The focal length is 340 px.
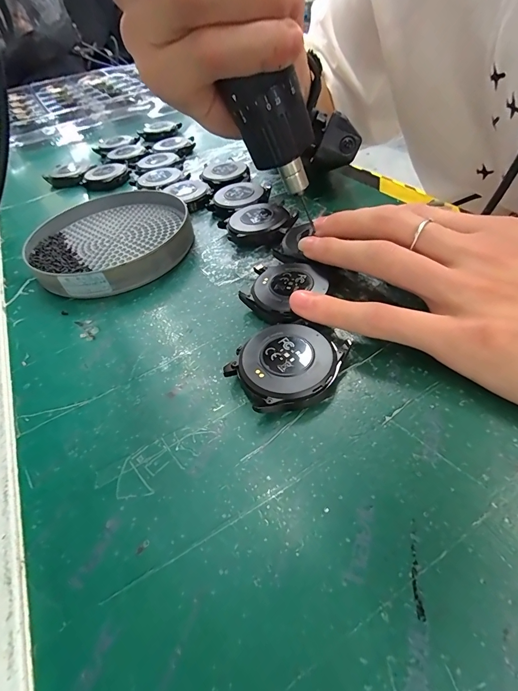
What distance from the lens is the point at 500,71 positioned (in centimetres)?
22.4

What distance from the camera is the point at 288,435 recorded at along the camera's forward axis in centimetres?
13.6

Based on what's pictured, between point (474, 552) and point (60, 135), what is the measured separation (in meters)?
0.603

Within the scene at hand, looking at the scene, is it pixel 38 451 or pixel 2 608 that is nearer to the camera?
pixel 2 608

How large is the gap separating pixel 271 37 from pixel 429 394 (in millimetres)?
154

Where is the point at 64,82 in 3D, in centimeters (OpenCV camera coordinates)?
(-37.6, -50.7, 64.7)

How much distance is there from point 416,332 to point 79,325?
182mm

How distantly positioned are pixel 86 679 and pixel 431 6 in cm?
41.9

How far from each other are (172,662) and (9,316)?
208mm

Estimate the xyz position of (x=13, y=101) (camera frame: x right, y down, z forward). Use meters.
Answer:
(-0.431, -0.428, 0.588)

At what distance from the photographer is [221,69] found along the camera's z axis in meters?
0.134

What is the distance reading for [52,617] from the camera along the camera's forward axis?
0.342 feet

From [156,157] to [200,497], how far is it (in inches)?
13.84

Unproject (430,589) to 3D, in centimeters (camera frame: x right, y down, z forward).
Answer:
(5.0, 7.1, 9.8)

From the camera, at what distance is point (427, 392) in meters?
0.142

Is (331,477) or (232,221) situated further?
(232,221)

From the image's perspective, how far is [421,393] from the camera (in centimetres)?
14.2

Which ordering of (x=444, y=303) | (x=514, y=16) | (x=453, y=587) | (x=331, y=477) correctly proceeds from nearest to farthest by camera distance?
(x=453, y=587), (x=331, y=477), (x=444, y=303), (x=514, y=16)

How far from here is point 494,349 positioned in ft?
0.419

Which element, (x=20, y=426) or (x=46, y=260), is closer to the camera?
(x=20, y=426)

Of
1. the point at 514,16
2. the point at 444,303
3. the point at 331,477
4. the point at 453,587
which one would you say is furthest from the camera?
the point at 514,16

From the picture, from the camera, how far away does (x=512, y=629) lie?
0.295 feet

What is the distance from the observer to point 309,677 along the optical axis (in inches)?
3.50
